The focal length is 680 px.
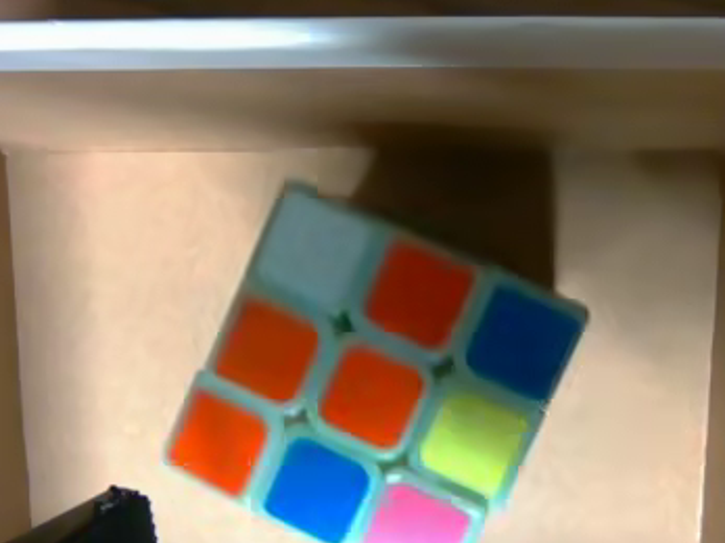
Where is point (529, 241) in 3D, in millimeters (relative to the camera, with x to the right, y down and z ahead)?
(42, -7, 165)

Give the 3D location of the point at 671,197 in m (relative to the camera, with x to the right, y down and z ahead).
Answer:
(0.075, -0.018, 0.158)

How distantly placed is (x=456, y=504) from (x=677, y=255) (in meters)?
0.088

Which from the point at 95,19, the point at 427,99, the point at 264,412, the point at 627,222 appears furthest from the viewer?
the point at 95,19

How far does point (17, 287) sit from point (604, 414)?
0.520 ft

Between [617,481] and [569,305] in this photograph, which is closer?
[569,305]

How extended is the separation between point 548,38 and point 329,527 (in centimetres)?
8.6

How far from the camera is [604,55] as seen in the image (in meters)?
0.072

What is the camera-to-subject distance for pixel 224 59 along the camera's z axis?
3.12 inches

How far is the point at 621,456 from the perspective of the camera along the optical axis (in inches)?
6.46

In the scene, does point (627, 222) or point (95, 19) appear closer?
point (627, 222)

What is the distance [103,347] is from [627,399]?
138mm

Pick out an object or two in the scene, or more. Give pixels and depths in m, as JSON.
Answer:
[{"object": "container", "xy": [408, 40], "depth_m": 0.074}, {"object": "colourful puzzle cube", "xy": [375, 391], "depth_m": 0.114}]

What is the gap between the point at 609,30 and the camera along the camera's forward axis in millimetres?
70

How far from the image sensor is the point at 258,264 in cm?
11.6

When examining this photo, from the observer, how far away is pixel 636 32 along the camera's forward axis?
70mm

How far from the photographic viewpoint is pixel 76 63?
0.083m

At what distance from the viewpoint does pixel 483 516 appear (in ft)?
0.370
